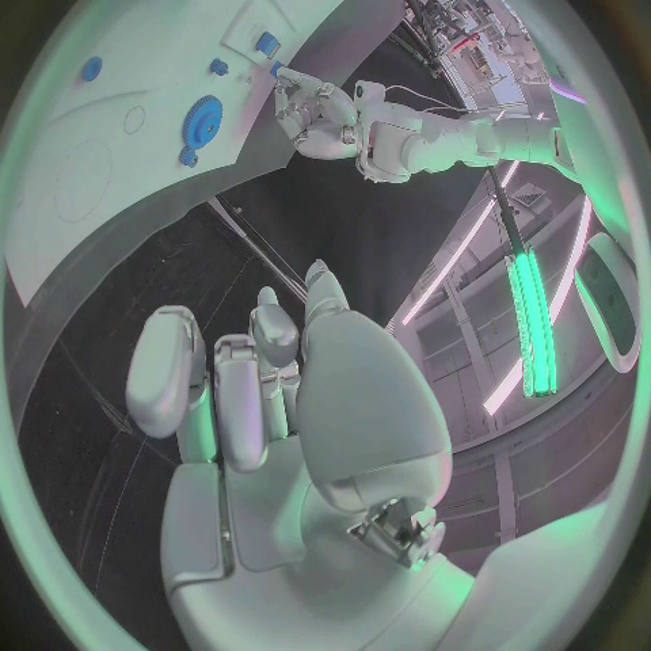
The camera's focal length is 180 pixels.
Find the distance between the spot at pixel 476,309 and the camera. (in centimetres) ~230.8 centimetres
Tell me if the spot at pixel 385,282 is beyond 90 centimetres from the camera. yep
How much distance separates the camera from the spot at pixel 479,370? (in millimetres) ~1677 millimetres
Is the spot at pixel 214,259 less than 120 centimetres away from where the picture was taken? yep
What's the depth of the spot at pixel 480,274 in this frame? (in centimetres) ~241.0 centimetres
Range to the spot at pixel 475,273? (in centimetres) ~248.5 centimetres
